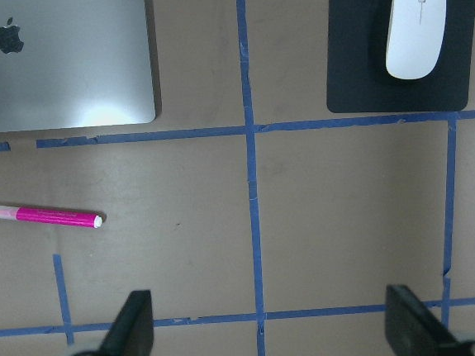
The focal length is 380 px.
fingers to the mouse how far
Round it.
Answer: 37 cm.
